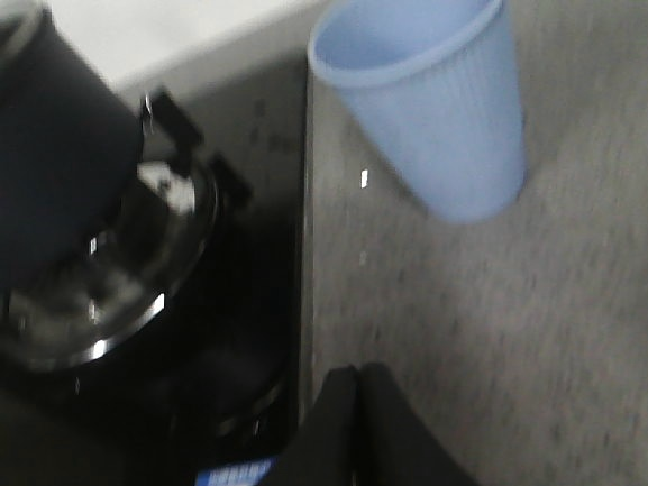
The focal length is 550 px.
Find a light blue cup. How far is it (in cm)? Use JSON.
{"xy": [422, 70], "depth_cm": 19.6}
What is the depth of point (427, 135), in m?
0.225
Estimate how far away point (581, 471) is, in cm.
19.4
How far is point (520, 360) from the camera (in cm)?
22.7
